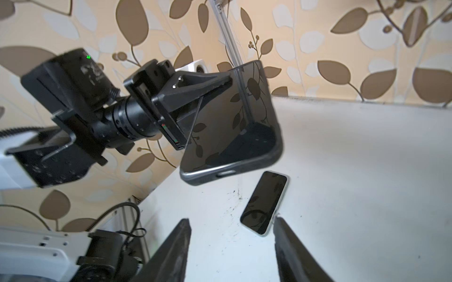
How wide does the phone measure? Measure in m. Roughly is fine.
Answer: 0.07 metres
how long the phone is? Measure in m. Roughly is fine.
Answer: 0.15 metres
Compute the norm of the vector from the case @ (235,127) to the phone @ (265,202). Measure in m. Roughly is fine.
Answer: 0.32 metres
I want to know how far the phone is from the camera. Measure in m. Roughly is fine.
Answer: 0.38 metres
